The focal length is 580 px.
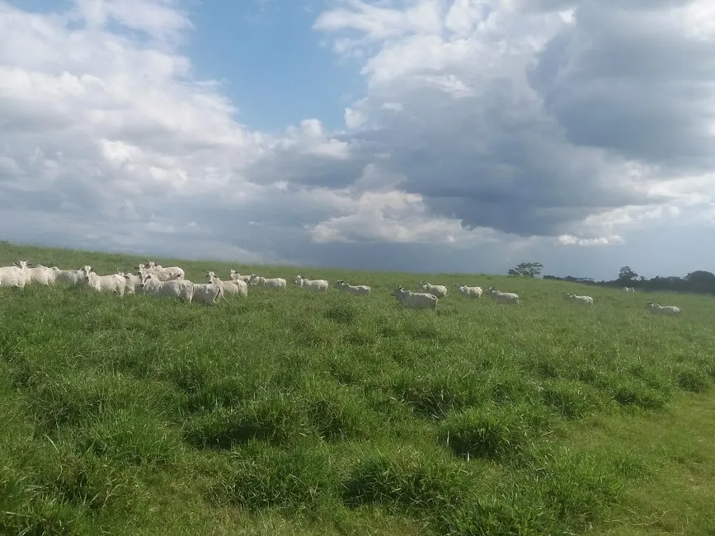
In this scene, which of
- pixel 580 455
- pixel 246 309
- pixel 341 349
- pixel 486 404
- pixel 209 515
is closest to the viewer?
pixel 209 515

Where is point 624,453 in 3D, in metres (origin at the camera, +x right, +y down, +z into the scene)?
(3.49, 2.43, 7.88)

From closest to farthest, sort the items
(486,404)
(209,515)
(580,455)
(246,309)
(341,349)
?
(209,515), (580,455), (486,404), (341,349), (246,309)

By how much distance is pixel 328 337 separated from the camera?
12.2 m

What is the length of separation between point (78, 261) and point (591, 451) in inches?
1218

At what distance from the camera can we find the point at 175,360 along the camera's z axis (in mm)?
9104

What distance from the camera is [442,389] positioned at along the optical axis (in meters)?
9.26

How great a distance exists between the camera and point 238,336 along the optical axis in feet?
37.2

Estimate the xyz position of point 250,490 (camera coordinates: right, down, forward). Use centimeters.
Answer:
(-114, 236, 607)

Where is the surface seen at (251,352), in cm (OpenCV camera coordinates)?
(-187, 148, 1003)

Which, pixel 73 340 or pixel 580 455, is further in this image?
pixel 73 340

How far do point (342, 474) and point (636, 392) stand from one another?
6.84 m

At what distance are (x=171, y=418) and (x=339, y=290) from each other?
20836mm

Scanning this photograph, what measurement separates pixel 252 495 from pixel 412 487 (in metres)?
1.70

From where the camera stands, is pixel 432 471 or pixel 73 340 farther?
pixel 73 340

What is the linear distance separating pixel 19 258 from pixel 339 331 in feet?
79.6

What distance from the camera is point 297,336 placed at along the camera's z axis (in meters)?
12.2

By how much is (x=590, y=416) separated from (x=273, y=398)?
541 cm

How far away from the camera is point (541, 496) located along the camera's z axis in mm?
6245

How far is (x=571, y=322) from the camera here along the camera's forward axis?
20.6 meters

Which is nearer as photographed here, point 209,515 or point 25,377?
point 209,515

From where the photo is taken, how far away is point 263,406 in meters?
7.43

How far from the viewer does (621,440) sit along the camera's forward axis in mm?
8883
